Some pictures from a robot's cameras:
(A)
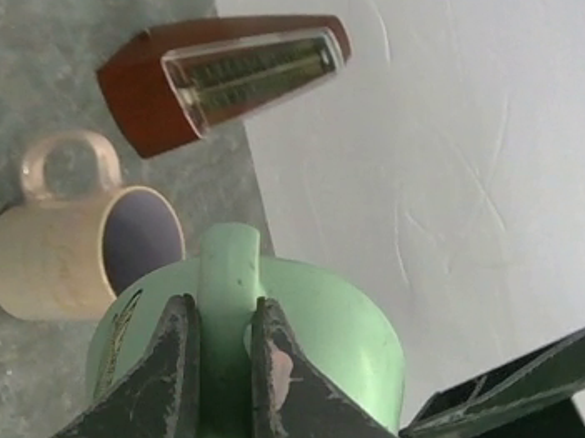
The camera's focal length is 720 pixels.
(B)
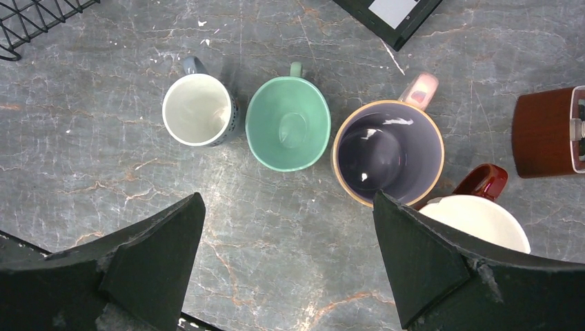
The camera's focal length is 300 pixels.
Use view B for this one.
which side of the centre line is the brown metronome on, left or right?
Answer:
right
